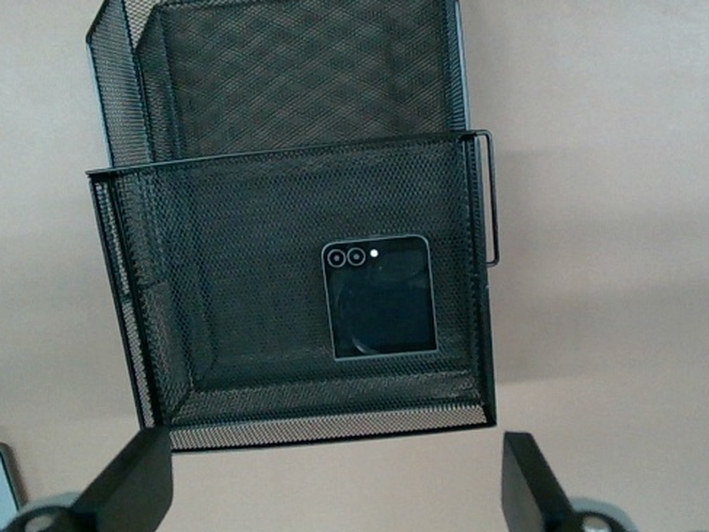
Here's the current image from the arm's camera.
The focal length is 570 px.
How much distance separates the camera from the spot at (453,83), in cm? -> 43.8 centimetres
How much distance separates the camera from the spot at (706,395), in cm? -> 53.0 centimetres
How much distance separates the camera from the spot at (288,483), in cm? -> 57.7 centimetres
